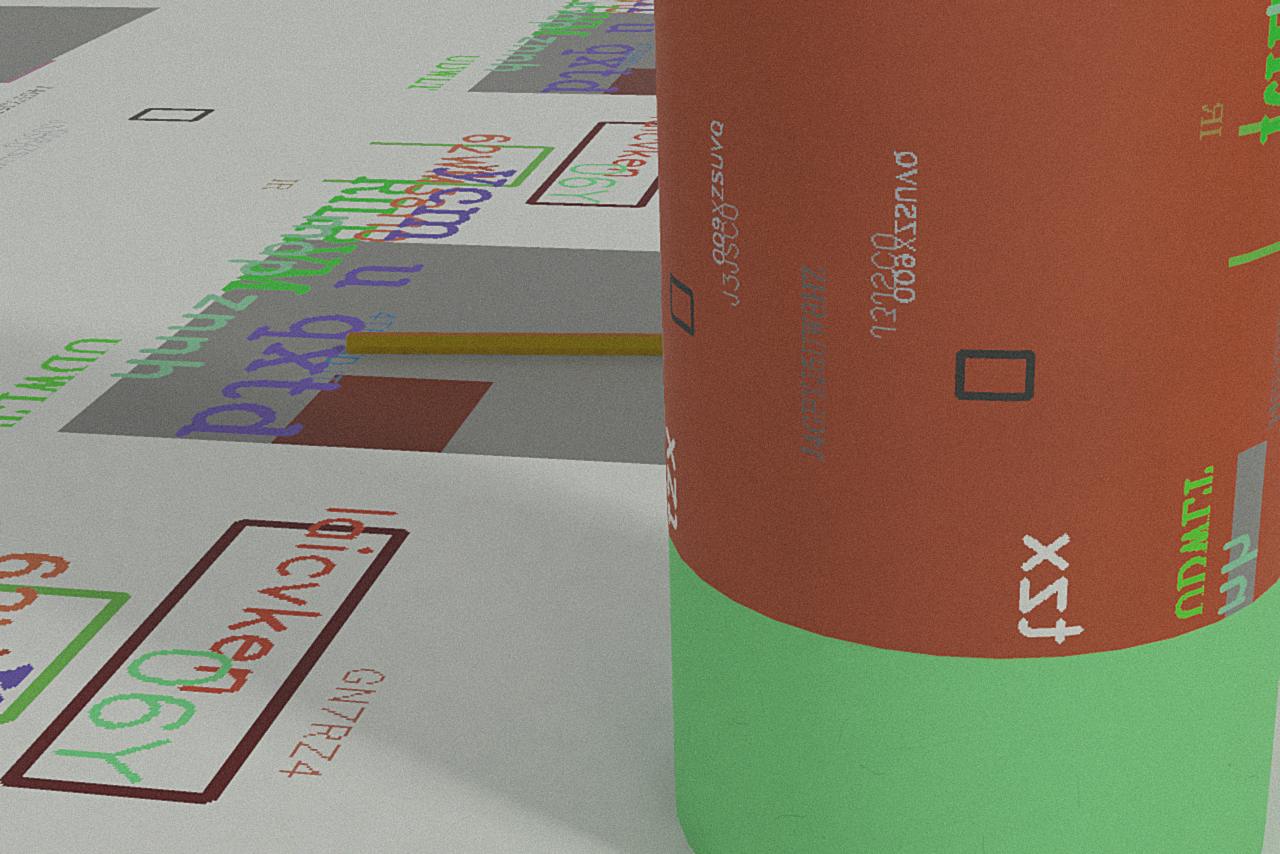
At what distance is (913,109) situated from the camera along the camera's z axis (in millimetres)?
210

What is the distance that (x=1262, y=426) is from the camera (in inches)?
9.13

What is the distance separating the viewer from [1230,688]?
24.3 cm

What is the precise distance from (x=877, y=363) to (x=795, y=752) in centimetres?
5.0

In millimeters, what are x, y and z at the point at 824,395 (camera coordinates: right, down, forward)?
(19, -3, 226)

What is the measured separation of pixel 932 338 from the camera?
0.716ft

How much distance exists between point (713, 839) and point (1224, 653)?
66 millimetres

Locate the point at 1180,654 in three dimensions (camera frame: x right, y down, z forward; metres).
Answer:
(0.059, 0.025, 0.235)

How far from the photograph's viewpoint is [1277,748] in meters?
0.29

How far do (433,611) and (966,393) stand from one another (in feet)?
0.44

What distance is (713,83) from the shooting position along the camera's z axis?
225mm

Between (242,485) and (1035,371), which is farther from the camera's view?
(242,485)

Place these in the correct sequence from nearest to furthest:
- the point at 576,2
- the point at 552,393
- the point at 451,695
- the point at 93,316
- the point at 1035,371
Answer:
the point at 1035,371 < the point at 451,695 < the point at 552,393 < the point at 93,316 < the point at 576,2

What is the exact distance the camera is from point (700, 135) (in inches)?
9.02

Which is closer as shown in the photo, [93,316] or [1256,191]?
[1256,191]

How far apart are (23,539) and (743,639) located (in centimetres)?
16.6

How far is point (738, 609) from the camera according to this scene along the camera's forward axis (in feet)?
0.80

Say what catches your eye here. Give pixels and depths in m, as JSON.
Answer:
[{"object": "hex key", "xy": [505, 343], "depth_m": 0.440}]
